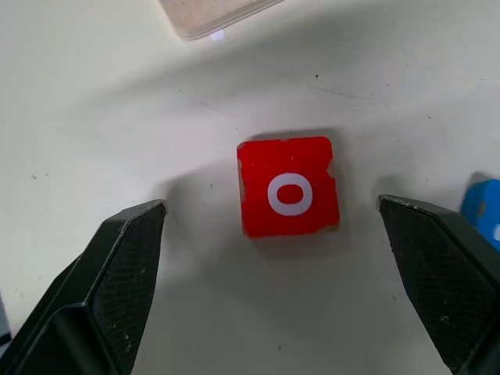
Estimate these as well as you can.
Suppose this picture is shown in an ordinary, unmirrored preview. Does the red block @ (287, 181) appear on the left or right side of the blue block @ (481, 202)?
left
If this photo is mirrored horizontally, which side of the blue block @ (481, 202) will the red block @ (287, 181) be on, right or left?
right
